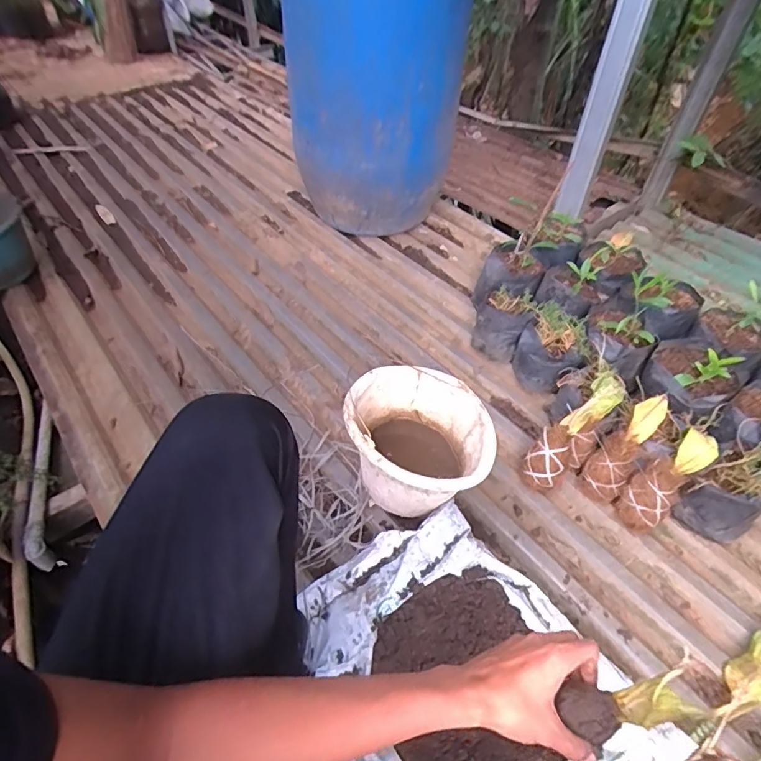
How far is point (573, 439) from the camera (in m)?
0.833
